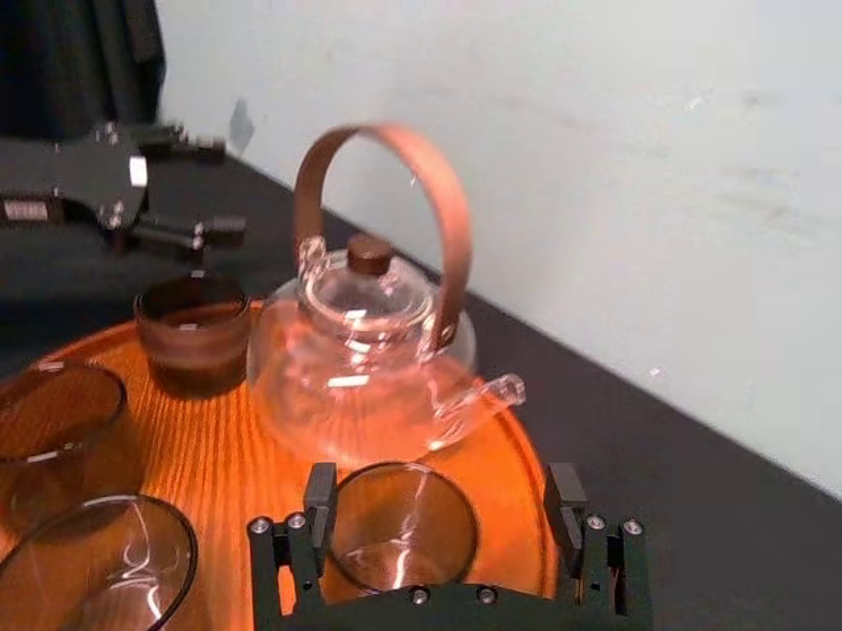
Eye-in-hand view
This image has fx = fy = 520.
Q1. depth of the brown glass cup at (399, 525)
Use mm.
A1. 253

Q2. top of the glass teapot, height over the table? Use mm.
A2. 183

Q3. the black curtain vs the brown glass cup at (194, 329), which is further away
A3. black curtain

